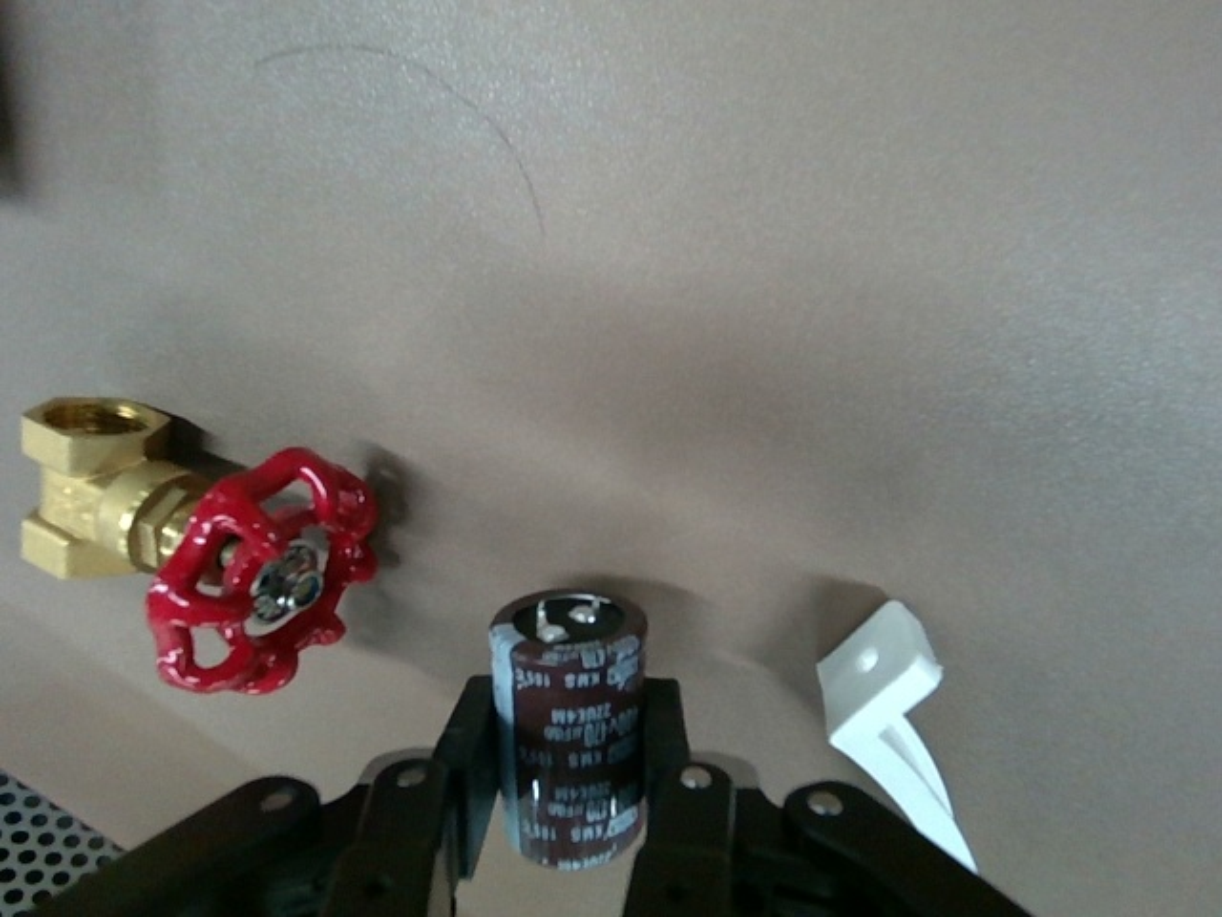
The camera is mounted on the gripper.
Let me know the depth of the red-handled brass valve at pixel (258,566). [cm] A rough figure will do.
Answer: Close to 13 centimetres.
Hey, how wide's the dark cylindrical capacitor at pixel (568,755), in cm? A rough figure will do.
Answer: I'd say 3 centimetres.
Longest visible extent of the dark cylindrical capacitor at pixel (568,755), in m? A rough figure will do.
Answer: Roughly 0.05 metres at its longest.
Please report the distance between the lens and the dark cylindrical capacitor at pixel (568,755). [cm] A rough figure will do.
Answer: 13 centimetres or so.
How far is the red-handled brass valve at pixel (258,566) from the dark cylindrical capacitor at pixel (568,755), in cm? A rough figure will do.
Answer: approx 7 centimetres
